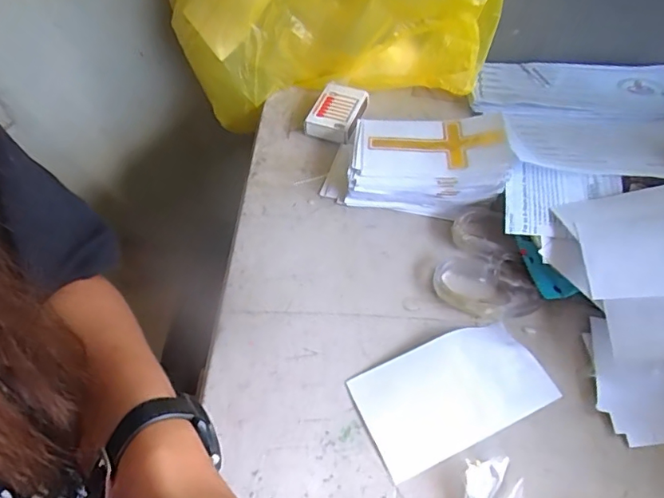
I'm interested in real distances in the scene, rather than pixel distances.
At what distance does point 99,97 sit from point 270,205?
1.214 feet

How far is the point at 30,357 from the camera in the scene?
22.2 centimetres

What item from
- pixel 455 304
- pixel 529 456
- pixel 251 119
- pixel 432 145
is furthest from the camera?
pixel 251 119

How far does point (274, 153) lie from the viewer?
42.0 cm

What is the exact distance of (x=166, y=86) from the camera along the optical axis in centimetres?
65.3

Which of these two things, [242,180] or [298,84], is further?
[242,180]

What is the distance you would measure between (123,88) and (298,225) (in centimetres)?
38.1

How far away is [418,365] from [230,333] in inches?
4.60

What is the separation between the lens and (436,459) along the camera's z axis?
0.274 metres

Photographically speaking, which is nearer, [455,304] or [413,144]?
[455,304]

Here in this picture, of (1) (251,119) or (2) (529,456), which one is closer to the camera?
(2) (529,456)

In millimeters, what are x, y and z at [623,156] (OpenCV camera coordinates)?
(209, -66, 369)

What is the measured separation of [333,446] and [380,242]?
144 millimetres

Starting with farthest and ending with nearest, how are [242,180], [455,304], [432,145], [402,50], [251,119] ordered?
[242,180] → [251,119] → [402,50] → [432,145] → [455,304]

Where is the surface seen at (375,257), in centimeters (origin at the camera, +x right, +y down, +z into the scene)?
(3.0, 0.6, 35.4)

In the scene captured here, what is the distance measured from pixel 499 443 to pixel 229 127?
375 mm

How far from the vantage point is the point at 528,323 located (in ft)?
1.043

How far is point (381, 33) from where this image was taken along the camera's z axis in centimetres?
42.1

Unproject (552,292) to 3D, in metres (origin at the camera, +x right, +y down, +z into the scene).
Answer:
(0.138, 0.027, 0.324)

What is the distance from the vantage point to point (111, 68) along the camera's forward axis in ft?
1.961

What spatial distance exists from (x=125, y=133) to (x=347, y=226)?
0.449 meters

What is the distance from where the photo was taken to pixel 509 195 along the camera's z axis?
13.75 inches

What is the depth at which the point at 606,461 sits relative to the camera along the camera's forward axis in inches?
10.75
